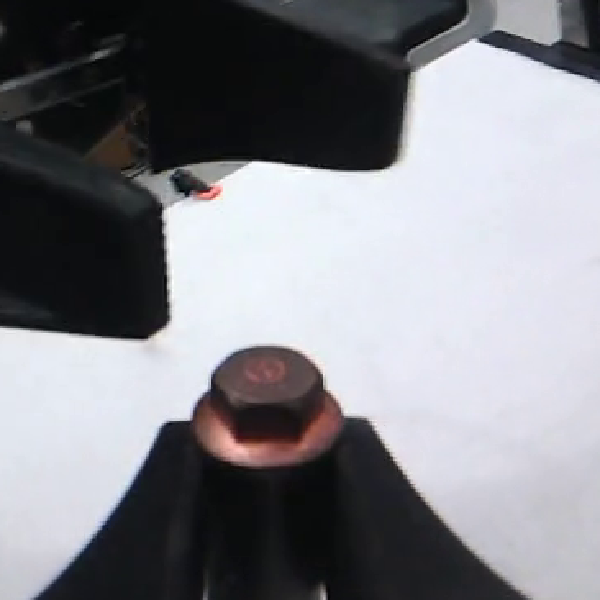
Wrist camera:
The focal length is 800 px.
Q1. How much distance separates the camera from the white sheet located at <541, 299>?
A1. Roughly 48.4 centimetres.

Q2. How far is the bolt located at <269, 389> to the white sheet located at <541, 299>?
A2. Roughly 41.8 centimetres.

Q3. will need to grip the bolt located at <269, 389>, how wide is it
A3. Roughly 1.5 centimetres.

